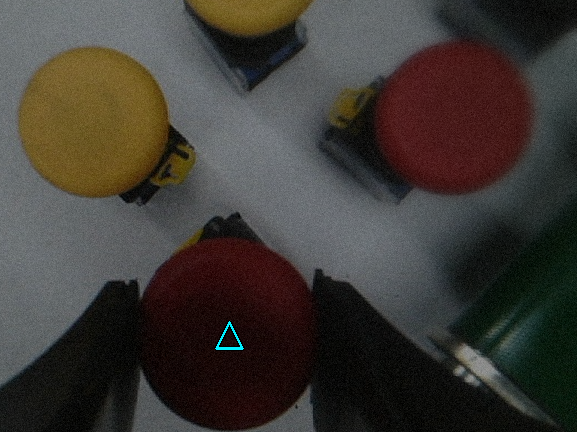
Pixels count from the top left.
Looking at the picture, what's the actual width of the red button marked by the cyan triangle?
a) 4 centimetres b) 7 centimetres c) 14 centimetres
a
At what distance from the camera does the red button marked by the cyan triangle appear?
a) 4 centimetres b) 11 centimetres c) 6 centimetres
b
